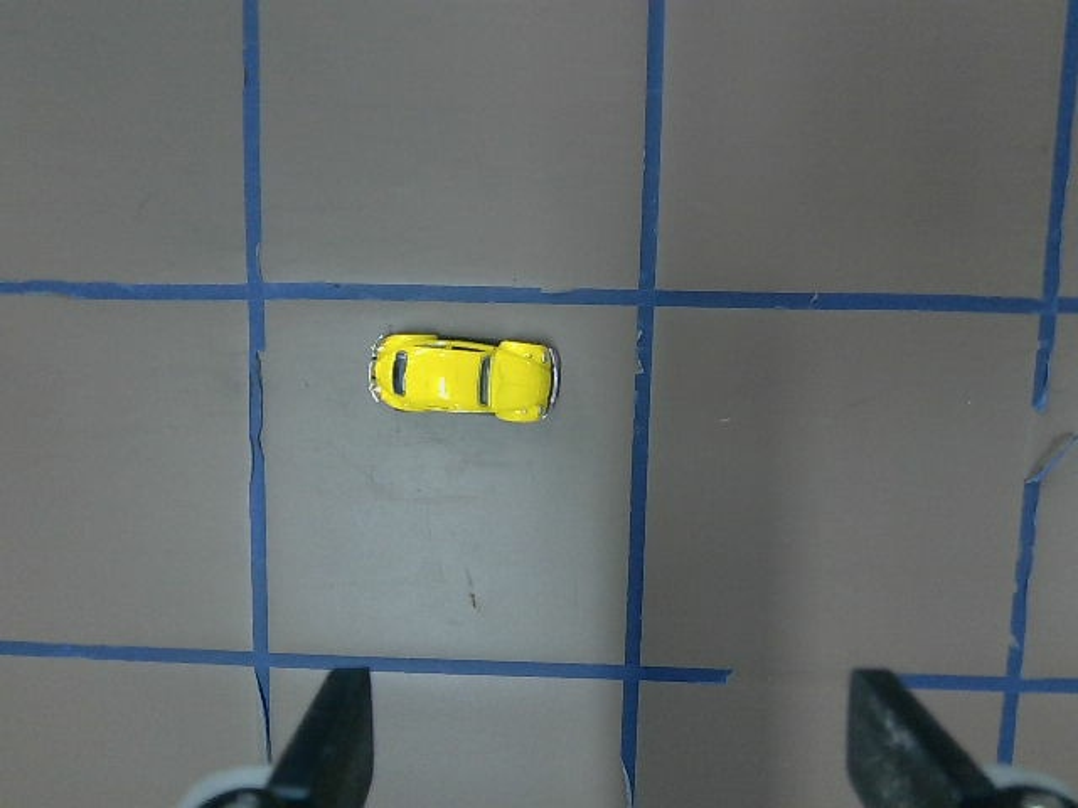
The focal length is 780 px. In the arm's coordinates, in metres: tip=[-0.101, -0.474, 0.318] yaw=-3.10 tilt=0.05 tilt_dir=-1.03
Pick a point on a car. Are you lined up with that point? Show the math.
Car: pixel (464, 374)
Spot straight below the gripper: (581, 463)
Offset right in the picture ≈ -0.067 m
Offset up in the picture ≈ 0.058 m
Picture right, in the arm's axes = (cos(yaw), sin(yaw)) = (cos(-3.10), sin(-3.10)) = (-0.999, -0.042)
Picture up, in the arm's axes = (-sin(yaw), cos(yaw)) = (0.042, -0.999)
Move = offset right × picture right + offset up × picture up = -0.067 × (-0.999, -0.042) + 0.058 × (0.042, -0.999) = (0.069, -0.055) m
Target = tip + move = (-0.101, -0.474) + (0.069, -0.055) = (-0.032, -0.529) m
Length of the move = √(0.069² + (-0.055)²) = 0.088 m
Lined up (within 0.02 m)? 0.088 ≥ 0.02, so no
